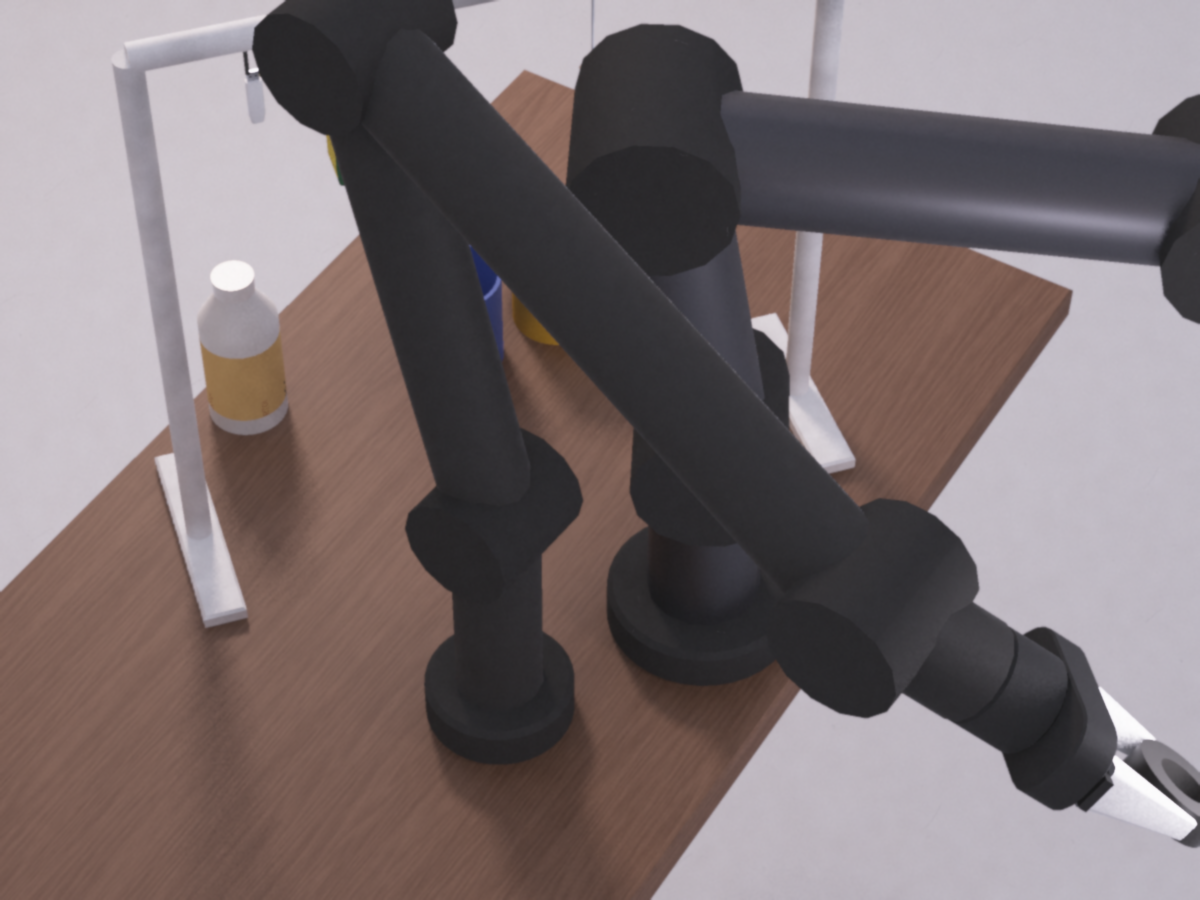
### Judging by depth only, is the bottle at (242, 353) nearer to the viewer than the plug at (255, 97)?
No.

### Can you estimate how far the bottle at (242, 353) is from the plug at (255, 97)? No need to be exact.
About 0.3 m.

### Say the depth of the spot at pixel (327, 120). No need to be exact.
About 1.4 m.

